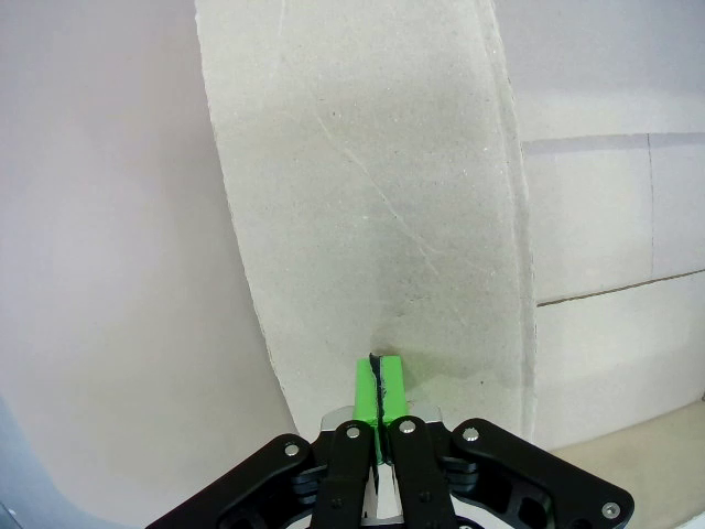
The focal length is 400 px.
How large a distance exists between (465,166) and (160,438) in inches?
11.65

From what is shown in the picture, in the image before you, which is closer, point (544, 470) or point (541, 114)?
point (544, 470)

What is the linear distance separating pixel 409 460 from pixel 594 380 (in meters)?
0.211

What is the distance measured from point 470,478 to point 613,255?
18.3 cm

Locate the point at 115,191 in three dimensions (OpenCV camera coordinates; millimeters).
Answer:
(-149, -50, 220)

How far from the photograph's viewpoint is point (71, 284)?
0.797 feet

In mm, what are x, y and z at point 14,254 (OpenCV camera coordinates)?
(-272, -13, 241)

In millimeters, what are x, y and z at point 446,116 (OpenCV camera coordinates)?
(33, -53, 128)

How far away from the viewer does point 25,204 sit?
0.746ft

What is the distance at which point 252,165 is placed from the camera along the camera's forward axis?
0.142 metres

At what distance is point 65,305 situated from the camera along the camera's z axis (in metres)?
0.249

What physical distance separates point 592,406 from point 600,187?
0.501 feet

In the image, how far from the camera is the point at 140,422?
0.275 metres

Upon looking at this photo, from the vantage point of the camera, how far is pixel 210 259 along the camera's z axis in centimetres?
22.9

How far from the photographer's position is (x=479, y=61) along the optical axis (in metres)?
0.120

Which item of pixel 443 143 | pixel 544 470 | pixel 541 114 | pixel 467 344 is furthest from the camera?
pixel 541 114

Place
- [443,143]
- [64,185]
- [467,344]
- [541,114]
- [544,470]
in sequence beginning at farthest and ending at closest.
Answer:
[64,185], [541,114], [467,344], [443,143], [544,470]

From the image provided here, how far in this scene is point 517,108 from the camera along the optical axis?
18.7cm

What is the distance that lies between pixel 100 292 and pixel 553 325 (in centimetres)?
30.1

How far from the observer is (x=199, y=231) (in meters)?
0.224

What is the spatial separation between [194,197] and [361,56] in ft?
0.449

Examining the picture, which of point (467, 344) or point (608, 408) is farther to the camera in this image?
point (608, 408)

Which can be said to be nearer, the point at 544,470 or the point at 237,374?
the point at 544,470
